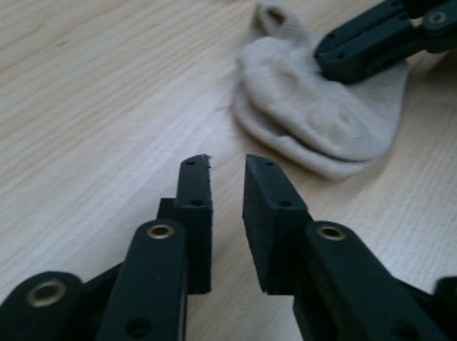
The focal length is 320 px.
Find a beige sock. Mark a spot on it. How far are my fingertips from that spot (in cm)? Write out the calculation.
Where the fingertips would meet: at (224, 182), depth ≈ 11.2 cm
Beige sock: at (327, 121), depth ≈ 13.5 cm
Ahead = object depth − fingertip depth = 13.5 − 11.2 = 2.3 cm
Right of the fingertips ≈ 4.6 cm
Down from the fingertips ≈ -2.4 cm
Total distance = √(ahead² + right² + down²) = √(2.3² + 4.6² + (-2.4)²) = 5.7 cm
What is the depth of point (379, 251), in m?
0.126
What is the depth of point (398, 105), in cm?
15.1
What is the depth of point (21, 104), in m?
0.154
